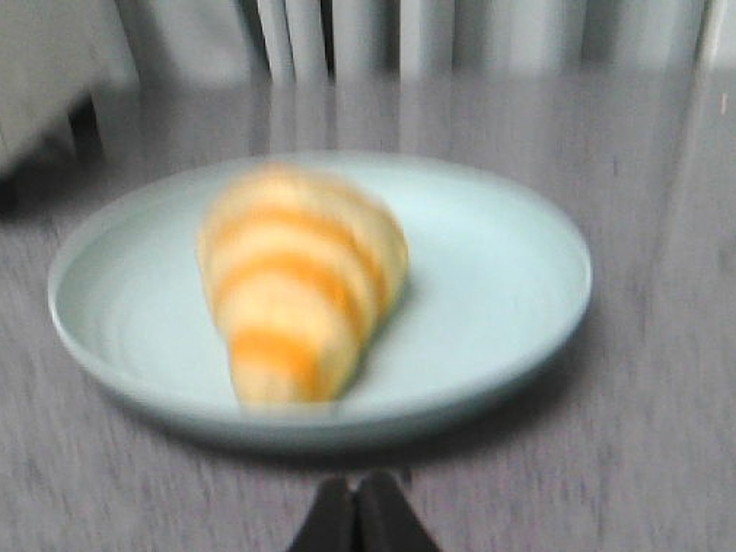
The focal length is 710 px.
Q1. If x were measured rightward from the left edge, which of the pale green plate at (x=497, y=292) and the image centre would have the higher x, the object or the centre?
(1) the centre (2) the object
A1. (2)

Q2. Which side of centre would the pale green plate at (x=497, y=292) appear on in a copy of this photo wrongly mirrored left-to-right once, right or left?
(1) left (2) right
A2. (1)

